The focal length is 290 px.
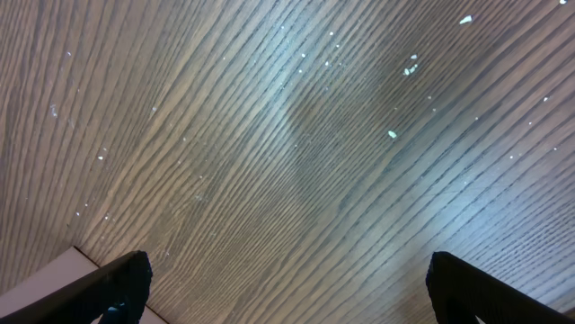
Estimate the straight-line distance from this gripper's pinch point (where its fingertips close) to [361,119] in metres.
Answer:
0.144

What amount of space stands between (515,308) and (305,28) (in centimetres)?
18.6

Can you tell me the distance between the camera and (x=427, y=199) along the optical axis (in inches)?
8.67

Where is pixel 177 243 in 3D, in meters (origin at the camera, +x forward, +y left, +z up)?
(0.283, 0.105, -0.080)

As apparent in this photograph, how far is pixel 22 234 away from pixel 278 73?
1.117 ft

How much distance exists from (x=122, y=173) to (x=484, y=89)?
0.973 feet

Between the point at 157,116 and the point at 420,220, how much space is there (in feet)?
0.746

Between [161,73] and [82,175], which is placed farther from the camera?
[82,175]

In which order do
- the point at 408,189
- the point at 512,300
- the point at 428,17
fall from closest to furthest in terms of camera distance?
the point at 512,300, the point at 428,17, the point at 408,189

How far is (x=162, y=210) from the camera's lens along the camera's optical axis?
273mm

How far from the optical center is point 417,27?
185 mm

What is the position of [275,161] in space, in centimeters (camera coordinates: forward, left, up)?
(23.4, 0.8, 0.0)

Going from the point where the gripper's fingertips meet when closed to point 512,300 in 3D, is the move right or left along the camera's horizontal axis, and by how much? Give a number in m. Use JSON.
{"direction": "right", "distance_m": 0.049}

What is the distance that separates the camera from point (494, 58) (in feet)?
0.597

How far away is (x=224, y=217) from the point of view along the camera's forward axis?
26.2 cm

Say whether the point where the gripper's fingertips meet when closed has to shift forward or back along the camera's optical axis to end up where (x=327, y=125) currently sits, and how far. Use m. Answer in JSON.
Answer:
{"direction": "forward", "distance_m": 0.122}

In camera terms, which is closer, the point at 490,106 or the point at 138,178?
the point at 490,106

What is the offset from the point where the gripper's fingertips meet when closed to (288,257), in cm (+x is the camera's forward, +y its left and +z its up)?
(16.8, -0.4, -5.2)

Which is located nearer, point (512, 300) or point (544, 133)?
point (512, 300)

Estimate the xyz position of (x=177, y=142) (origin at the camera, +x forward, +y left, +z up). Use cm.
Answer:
(24.6, 9.1, 1.5)

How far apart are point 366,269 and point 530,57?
19.2 cm

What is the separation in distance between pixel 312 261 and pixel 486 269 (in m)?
0.139

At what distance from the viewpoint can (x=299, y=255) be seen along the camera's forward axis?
0.260m

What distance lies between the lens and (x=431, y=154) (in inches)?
8.22

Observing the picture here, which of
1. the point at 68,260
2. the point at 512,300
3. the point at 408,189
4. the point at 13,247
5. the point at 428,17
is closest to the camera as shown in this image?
the point at 512,300

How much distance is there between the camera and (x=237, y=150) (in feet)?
0.780

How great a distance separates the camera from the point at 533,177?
0.658 feet
